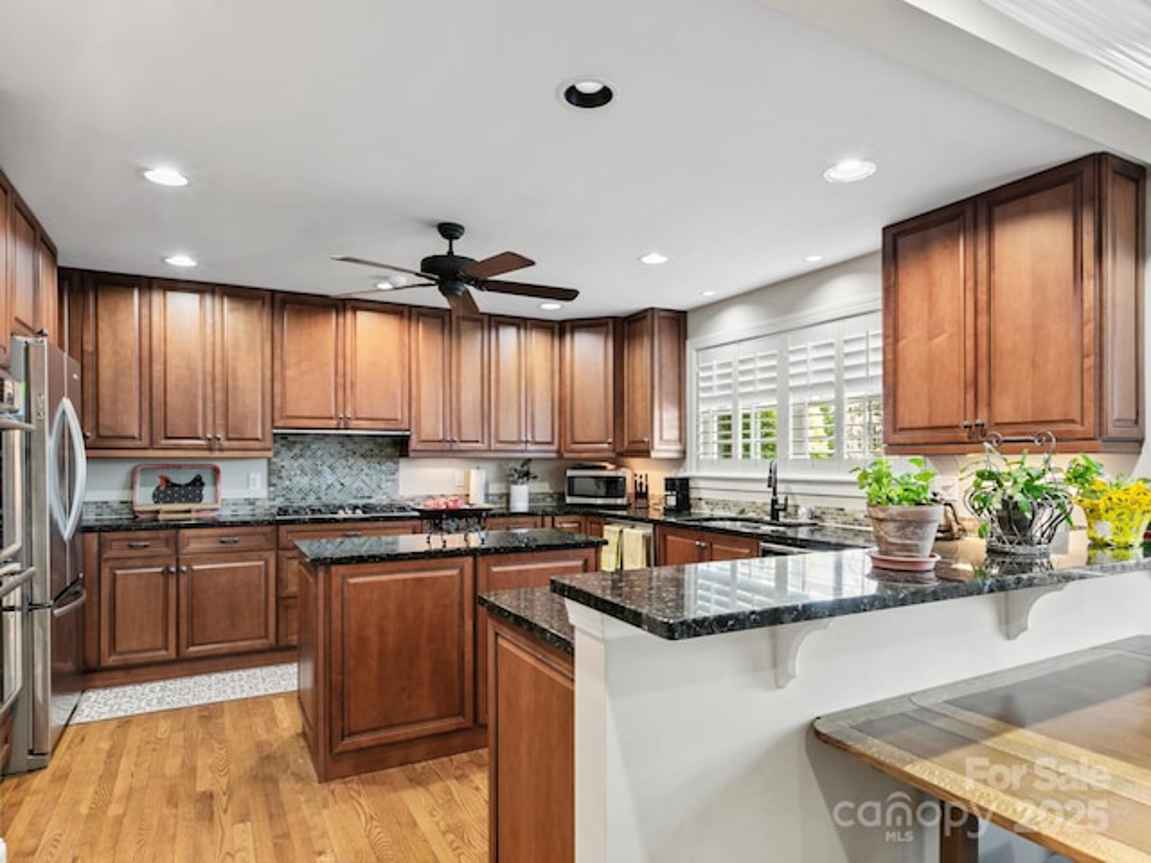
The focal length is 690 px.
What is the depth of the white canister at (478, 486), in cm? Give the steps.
Opposite edges: (477, 467), (477, 505)
Physical size ≈ 30.7 cm
Apparent size = 505 − 467 = 38 px
Distance = focal length × physical size / apparent size = 690 × 30.7 / 38 = 557.4 cm
